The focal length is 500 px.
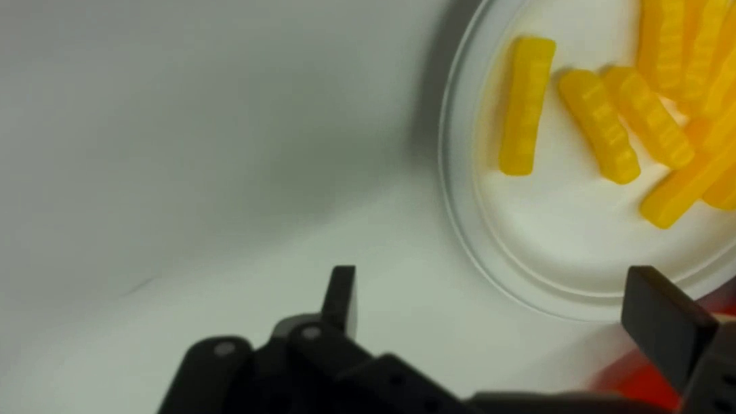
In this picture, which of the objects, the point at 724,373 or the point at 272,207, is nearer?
the point at 724,373

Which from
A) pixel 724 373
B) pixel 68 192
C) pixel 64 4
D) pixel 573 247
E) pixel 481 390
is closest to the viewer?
pixel 724 373

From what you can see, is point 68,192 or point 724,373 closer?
point 724,373

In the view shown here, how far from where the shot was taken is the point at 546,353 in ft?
0.83

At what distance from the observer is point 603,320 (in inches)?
9.42

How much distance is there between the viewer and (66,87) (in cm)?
17.6

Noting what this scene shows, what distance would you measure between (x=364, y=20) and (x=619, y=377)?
22.9 centimetres

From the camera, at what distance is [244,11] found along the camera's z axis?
176 millimetres

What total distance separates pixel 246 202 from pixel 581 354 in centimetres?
18.9

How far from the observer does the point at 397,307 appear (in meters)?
0.23

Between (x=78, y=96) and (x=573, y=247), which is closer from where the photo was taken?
(x=78, y=96)

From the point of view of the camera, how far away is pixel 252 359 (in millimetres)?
110

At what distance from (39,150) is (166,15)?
6.6cm

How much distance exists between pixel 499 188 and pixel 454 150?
33mm

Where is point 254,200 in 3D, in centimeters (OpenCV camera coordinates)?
(-4.5, -0.3, 20.1)

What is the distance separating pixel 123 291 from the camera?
0.674ft

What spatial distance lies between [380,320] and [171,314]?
91 millimetres

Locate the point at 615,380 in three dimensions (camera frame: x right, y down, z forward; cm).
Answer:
(13.6, 9.6, 26.6)

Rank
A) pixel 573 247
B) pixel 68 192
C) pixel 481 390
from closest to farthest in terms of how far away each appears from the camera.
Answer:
pixel 68 192, pixel 573 247, pixel 481 390

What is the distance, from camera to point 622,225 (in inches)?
9.14

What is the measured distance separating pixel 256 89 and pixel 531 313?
16.6 centimetres

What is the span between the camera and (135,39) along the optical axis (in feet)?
0.57

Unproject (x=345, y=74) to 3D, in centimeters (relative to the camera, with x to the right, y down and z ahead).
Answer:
(-0.8, -5.0, 18.9)
